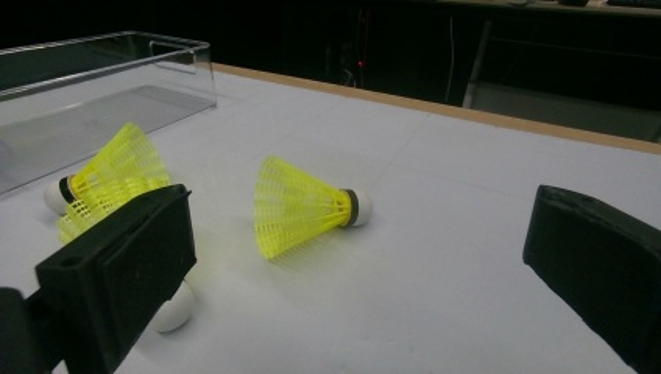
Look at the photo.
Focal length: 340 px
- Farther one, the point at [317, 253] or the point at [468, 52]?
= point at [468, 52]
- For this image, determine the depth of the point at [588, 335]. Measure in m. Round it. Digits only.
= 0.18
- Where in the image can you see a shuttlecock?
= [301, 208]
